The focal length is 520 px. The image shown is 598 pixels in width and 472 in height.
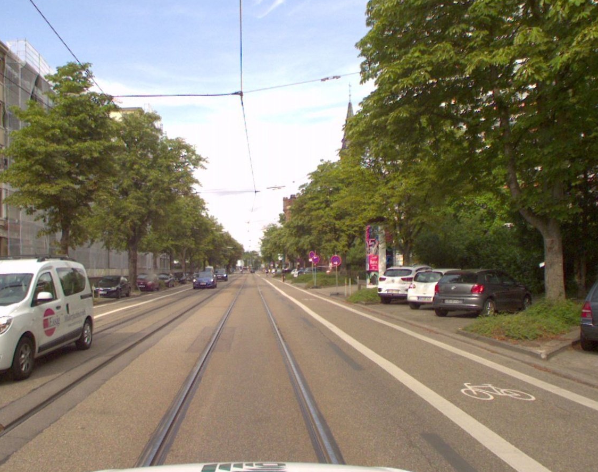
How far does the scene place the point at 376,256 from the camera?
29.8m

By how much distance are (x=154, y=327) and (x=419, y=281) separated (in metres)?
10.1

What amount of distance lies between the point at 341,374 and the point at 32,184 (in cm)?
1963

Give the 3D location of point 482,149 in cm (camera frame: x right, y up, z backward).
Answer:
(592, 279, -1817)

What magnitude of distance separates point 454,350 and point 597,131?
33.5ft

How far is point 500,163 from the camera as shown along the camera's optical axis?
678 inches

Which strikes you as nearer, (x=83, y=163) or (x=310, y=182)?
(x=83, y=163)

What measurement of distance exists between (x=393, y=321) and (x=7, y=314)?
36.0 feet

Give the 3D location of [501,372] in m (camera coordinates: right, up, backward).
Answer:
(2.92, -2.00, -7.91)

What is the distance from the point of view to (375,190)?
2689 centimetres

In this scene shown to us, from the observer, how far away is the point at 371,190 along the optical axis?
87.3ft

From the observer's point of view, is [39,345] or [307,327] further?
[307,327]

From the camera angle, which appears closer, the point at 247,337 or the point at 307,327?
the point at 247,337

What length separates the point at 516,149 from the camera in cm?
1717

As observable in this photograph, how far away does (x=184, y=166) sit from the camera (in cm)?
3591

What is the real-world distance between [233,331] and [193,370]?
4.83 metres

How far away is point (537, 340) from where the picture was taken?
10753 mm

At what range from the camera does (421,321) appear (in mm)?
15112

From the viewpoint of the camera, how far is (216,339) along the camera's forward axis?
11.2 metres

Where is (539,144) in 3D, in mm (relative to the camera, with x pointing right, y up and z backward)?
(6052, 2279, -14326)

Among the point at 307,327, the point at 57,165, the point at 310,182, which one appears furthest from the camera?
the point at 310,182

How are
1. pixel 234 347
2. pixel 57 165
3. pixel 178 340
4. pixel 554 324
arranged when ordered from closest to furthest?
pixel 234 347 < pixel 178 340 < pixel 554 324 < pixel 57 165

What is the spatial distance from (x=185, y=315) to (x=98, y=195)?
9.57 meters
